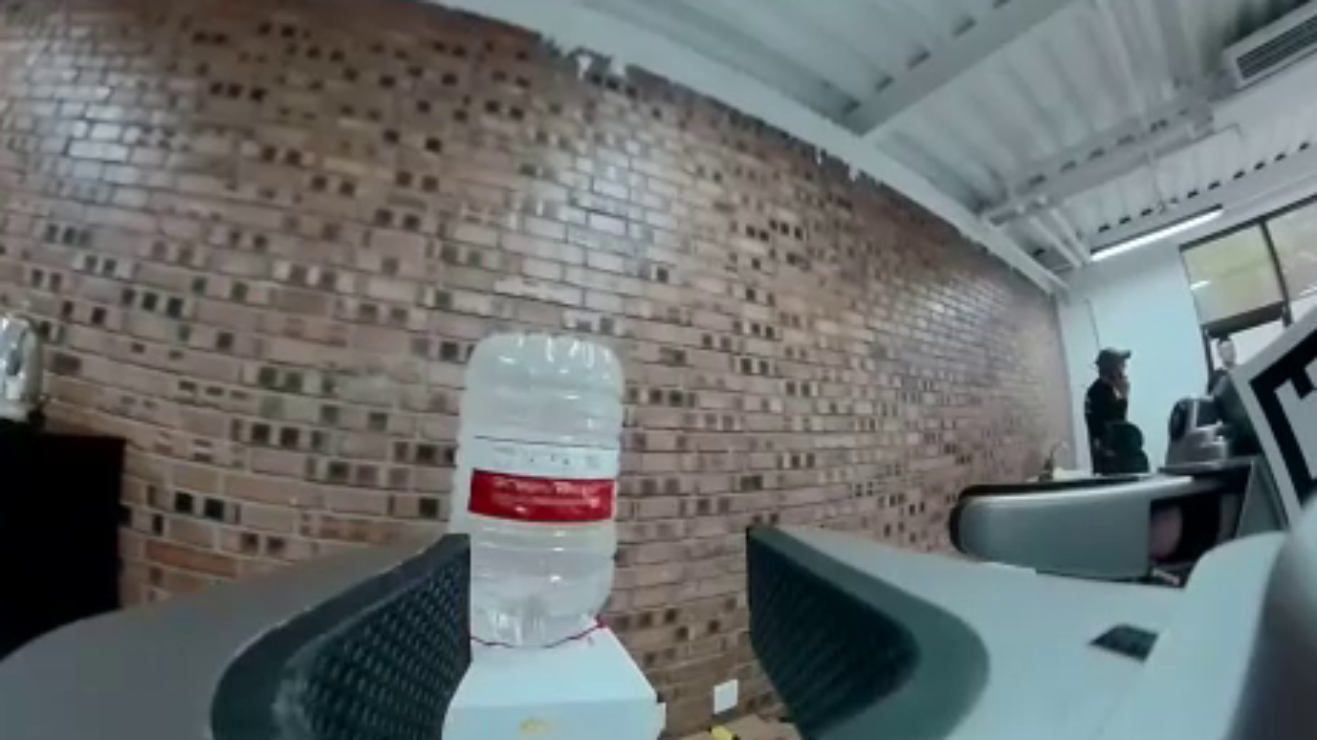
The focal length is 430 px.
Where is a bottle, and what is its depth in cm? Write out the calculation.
Position in the image: (546, 397)
Edges: (457, 486), (612, 493)
Apparent span = √((612 - 457)² + (493 - 486)²) = 155 px
Physical span ≈ 20.5 cm
Distance = focal length · physical span / apparent span = 430 · 20.5 / 155 = 56.9 cm
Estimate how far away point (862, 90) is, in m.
1.999
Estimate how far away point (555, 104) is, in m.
1.263
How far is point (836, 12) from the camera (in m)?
1.570
